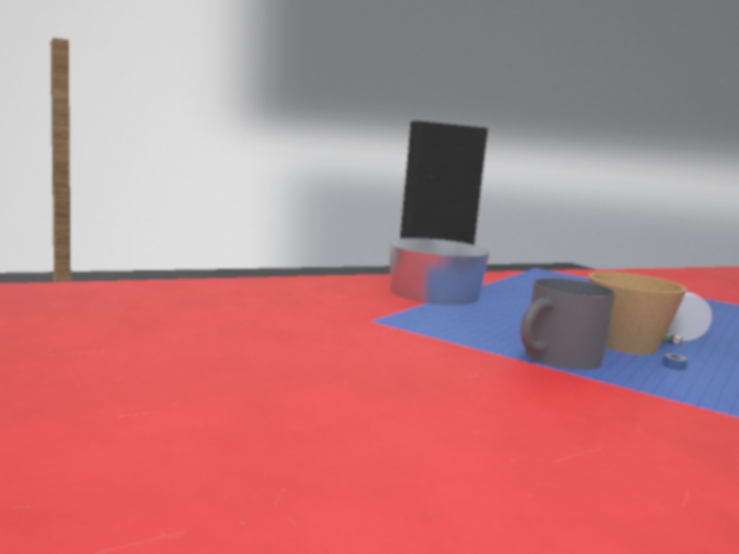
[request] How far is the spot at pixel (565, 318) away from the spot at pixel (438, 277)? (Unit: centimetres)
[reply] 23 cm
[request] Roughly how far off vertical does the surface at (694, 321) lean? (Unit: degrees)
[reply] 0°
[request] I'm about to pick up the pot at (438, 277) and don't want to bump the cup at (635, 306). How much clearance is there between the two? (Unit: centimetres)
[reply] 15 cm
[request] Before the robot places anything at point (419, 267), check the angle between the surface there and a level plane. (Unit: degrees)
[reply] 84°
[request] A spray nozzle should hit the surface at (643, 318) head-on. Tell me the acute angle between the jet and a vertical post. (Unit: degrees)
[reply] 76°
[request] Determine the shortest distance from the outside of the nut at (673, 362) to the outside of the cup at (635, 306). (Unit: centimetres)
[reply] 2 cm
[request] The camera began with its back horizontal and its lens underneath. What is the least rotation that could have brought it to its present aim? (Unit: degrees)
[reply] 78°
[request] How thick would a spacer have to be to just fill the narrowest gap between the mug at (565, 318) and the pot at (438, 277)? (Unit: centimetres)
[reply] 16 cm
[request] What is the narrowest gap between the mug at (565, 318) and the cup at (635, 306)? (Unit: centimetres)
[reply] 2 cm
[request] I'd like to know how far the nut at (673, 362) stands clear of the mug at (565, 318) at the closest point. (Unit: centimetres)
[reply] 6 cm
